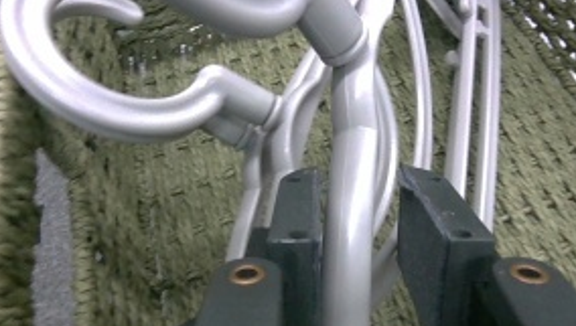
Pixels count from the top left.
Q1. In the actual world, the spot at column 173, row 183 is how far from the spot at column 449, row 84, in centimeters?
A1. about 16.2 cm

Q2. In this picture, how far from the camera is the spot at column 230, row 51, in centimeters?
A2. about 28.0 cm

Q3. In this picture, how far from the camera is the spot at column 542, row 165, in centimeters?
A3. about 20.8 cm

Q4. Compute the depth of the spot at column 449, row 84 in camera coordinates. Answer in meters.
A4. about 0.246 m

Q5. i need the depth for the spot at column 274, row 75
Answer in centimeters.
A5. about 26.5 cm

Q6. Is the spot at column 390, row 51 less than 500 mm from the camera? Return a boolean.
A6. true

